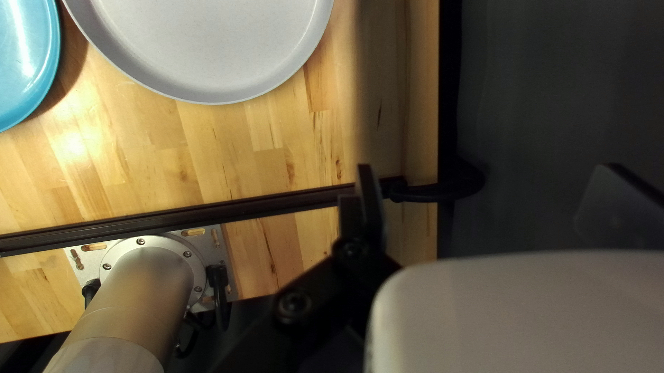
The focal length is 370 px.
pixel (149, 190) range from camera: 43 centimetres
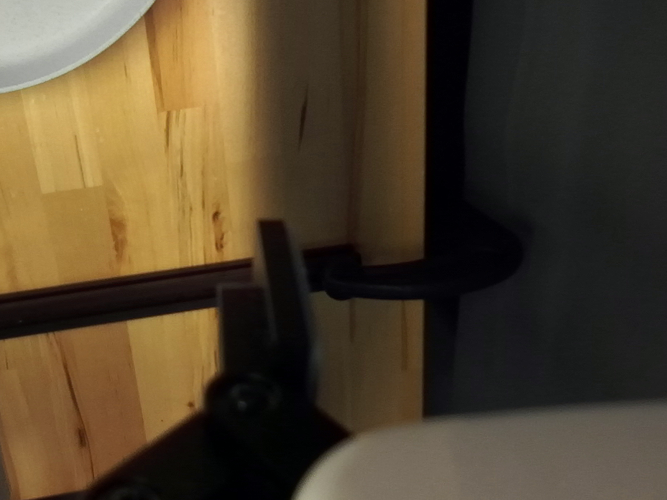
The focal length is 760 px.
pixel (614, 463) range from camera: 8 centimetres
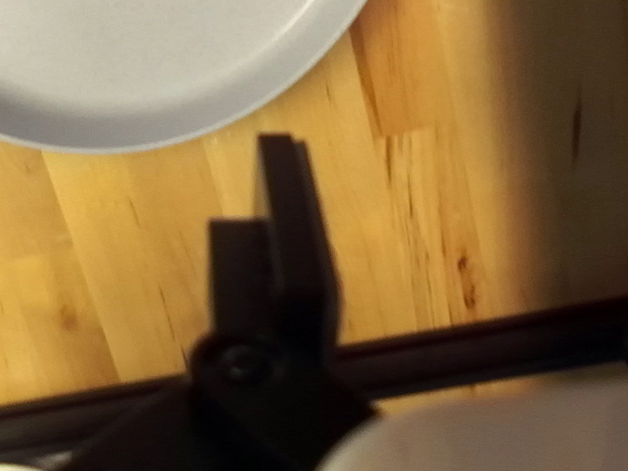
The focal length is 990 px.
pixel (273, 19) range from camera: 40 centimetres
